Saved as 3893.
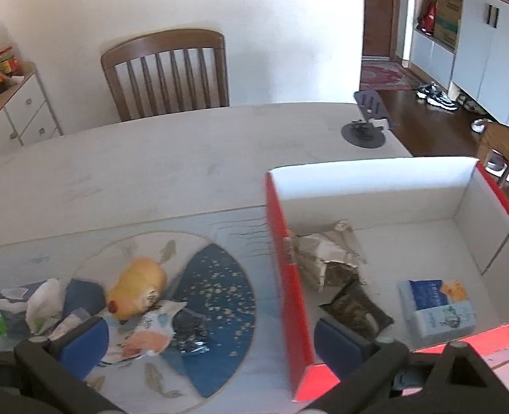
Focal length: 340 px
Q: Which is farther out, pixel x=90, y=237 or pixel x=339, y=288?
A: pixel x=90, y=237
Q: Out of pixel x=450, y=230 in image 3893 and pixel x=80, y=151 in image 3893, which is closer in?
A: pixel x=450, y=230 in image 3893
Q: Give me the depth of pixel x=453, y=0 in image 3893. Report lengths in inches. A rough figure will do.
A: 72 inches
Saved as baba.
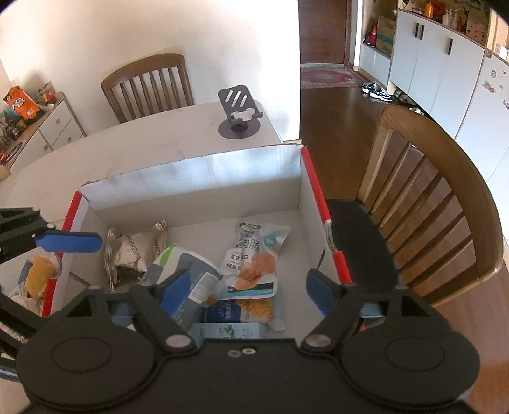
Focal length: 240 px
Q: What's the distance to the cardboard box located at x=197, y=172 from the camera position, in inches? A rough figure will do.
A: 10 inches
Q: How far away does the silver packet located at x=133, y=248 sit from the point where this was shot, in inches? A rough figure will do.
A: 10 inches
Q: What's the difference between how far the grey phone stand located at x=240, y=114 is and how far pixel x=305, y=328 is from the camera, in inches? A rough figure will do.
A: 6 inches
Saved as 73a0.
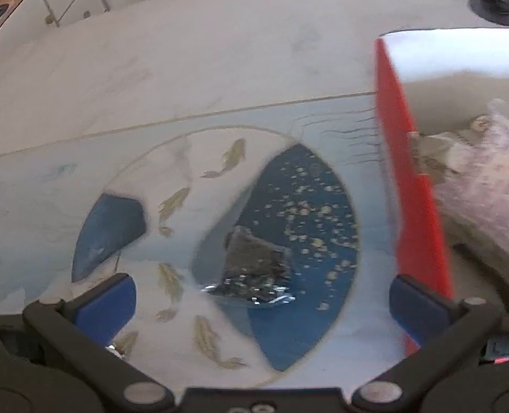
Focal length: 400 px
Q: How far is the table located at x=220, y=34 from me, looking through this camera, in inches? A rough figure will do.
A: 18 inches
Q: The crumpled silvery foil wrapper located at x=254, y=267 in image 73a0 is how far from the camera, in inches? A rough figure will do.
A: 10 inches
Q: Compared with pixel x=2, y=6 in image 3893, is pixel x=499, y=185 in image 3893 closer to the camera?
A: yes
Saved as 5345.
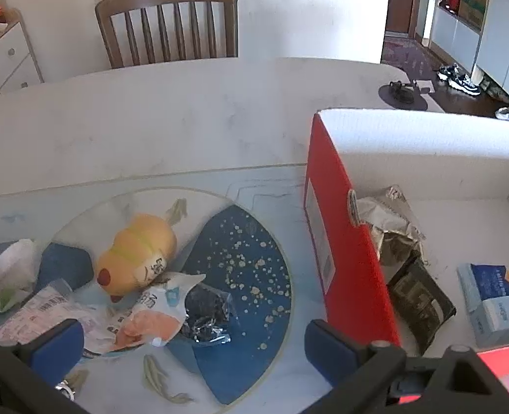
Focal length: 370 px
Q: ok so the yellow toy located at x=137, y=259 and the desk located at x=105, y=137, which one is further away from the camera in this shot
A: the desk
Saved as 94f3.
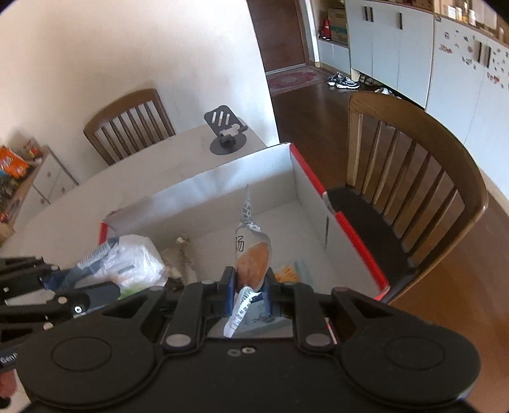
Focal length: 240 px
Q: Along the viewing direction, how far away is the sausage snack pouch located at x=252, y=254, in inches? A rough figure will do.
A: 6 inches
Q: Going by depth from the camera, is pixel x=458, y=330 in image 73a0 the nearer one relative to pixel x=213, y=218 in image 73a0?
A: yes
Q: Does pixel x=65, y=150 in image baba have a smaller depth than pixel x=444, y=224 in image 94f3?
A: yes
